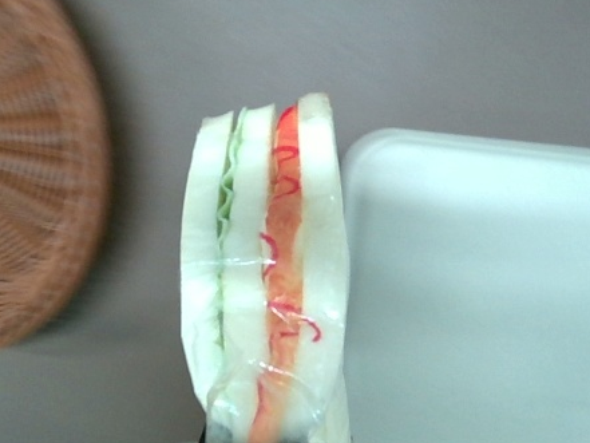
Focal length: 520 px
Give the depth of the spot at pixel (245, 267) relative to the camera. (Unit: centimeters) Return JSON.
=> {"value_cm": 13.9}
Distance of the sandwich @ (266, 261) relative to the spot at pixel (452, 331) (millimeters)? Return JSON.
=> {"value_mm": 265}
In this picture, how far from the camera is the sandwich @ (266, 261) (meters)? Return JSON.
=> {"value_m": 0.138}
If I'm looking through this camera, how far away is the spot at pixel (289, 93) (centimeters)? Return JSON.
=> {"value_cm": 34.2}
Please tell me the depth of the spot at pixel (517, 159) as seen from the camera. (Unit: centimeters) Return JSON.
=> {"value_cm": 33.5}
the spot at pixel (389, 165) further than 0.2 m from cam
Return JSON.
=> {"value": true}
